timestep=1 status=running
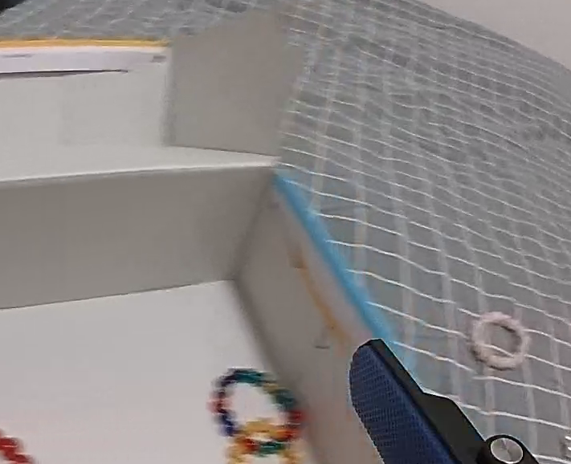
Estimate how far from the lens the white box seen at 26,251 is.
29.2 cm
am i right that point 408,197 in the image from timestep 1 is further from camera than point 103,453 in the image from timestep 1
yes
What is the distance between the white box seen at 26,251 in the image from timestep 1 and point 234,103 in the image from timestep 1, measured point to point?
20.7 cm
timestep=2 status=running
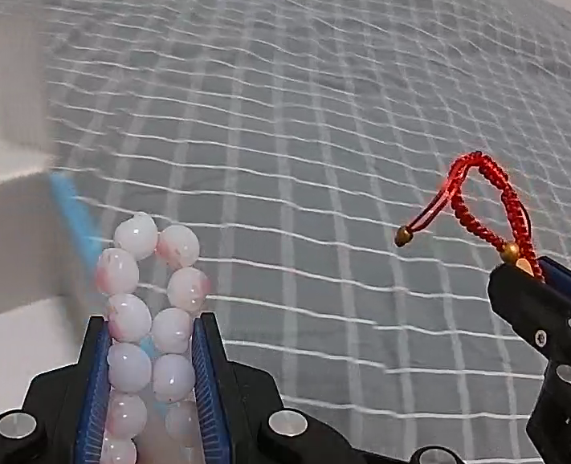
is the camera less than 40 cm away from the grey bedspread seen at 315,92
no
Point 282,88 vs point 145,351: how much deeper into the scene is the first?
49.1 cm
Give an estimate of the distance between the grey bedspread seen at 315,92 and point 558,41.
71.0 cm
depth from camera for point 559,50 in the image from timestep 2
91.1 cm
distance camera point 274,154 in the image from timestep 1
35.1 cm
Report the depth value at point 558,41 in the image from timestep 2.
92.8 cm
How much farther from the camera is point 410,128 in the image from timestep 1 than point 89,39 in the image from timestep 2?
18.1 cm
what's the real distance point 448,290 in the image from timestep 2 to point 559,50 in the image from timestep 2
80.6 cm
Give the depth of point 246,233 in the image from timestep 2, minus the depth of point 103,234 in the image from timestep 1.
9.1 cm
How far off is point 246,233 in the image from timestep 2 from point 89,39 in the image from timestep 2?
38.9 cm
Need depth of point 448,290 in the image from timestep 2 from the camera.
41.9 cm
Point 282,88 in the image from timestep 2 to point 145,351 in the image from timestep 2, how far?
53.3 cm
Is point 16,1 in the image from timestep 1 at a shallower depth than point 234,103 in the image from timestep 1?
no
